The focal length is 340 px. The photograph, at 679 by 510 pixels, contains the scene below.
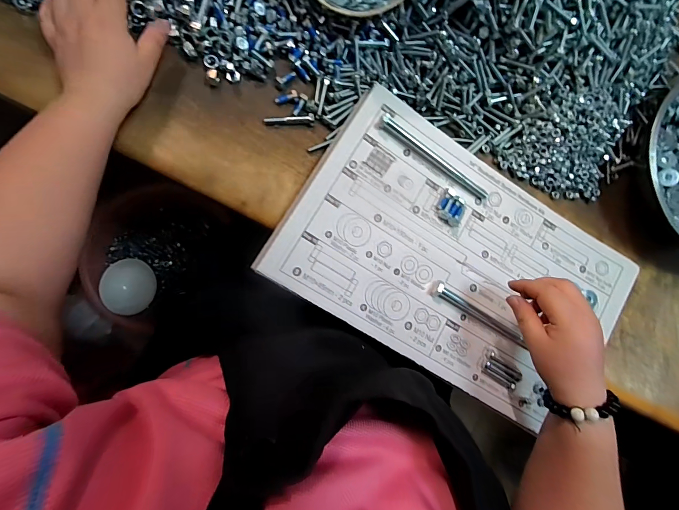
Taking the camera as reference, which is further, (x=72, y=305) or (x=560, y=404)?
(x=72, y=305)

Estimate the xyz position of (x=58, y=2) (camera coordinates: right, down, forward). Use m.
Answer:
(-0.249, -0.226, 0.313)

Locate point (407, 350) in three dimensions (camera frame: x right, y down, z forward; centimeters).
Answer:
(7.5, 10.2, 37.4)

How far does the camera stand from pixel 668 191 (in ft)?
1.37

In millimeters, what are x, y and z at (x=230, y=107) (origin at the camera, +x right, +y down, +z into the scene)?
(-119, -164, 381)

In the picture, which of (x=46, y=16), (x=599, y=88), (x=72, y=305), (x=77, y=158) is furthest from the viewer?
(x=72, y=305)

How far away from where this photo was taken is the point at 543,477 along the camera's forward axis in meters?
0.32

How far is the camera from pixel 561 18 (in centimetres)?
34.6

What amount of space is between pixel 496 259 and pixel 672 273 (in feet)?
0.95

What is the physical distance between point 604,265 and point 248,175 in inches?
17.26

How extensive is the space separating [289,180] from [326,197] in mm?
56

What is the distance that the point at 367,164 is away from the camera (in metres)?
0.37

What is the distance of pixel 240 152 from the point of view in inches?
14.95

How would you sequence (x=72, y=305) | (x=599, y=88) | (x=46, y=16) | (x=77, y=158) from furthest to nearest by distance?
(x=72, y=305), (x=599, y=88), (x=46, y=16), (x=77, y=158)

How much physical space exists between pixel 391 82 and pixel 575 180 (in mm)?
267

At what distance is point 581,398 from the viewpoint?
11.09 inches

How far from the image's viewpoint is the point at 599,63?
0.37m

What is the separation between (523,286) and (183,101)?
40.0 cm

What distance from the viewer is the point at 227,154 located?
0.38 m

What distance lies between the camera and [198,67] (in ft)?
1.23

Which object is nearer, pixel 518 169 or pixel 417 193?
pixel 417 193

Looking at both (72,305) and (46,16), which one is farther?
(72,305)

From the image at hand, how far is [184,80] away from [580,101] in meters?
0.46
